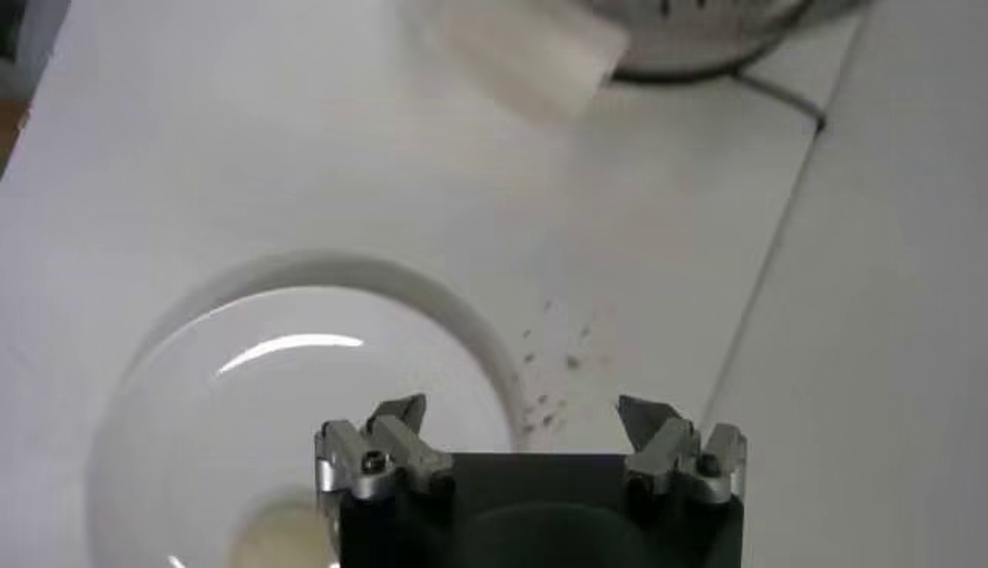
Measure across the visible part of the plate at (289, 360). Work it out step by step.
True size ≈ 28.5 cm
Edge pixels: (86, 491), (457, 341)
Size in the image = √((457 − 86)² + (491 − 341)²) = 400 px
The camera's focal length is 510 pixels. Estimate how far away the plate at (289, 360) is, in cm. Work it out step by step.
Distance = focal length × true size / size in the image = 510 × 28.5 / 400 = 36.3 cm
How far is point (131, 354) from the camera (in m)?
0.377
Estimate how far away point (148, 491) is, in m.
0.380
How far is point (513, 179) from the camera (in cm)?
42.8
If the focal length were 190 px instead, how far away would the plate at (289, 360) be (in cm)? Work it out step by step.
Distance = focal length × true size / size in the image = 190 × 28.5 / 400 = 13.5 cm
